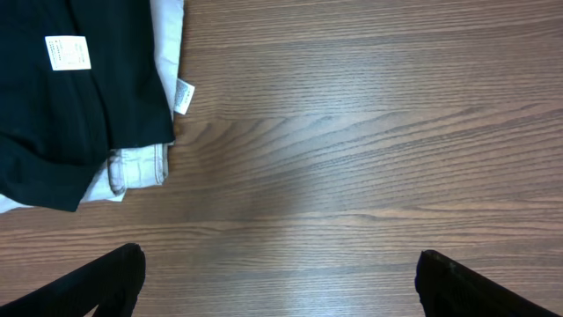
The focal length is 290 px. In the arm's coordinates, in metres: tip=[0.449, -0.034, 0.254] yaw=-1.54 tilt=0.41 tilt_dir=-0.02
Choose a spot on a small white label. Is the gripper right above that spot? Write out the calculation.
Small white label: at (67, 47)
Spot straight below the gripper: (276, 177)
Error right in the picture ≈ -0.172 m
Error up in the picture ≈ 0.116 m
Picture right, in the arm's axes = (cos(yaw), sin(yaw)) = (cos(-1.54), sin(-1.54)) = (0.031, -1.000)
Picture up, in the arm's axes = (-sin(yaw), cos(yaw)) = (1.000, 0.031)
Move = error right × picture right + error up × picture up = -0.172 × (0.031, -1.000) + 0.116 × (1.000, 0.031) = (0.111, 0.176) m
Target = tip + move = (0.449, -0.034) + (0.111, 0.176) = (0.560, 0.142) m
Length of the move = √(0.111² + 0.176²) = 0.208 m
Lined up (within 0.02 m)? 0.208 ≥ 0.02, so no
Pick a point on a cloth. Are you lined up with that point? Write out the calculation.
Cloth: at (135, 167)
Spot straight below the gripper: (276, 177)
Error right in the picture ≈ -0.144 m
Error up in the picture ≈ 0.015 m
Picture right, in the arm's axes = (cos(yaw), sin(yaw)) = (cos(-1.54), sin(-1.54)) = (0.031, -1.000)
Picture up, in the arm's axes = (-sin(yaw), cos(yaw)) = (1.000, 0.031)
Move = error right × picture right + error up × picture up = -0.144 × (0.031, -1.000) + 0.015 × (1.000, 0.031) = (0.011, 0.144) m
Target = tip + move = (0.449, -0.034) + (0.011, 0.144) = (0.460, 0.110) m
Length of the move = √(0.011² + 0.144²) = 0.144 m
Lined up (within 0.02 m)? 0.144 ≥ 0.02, so no
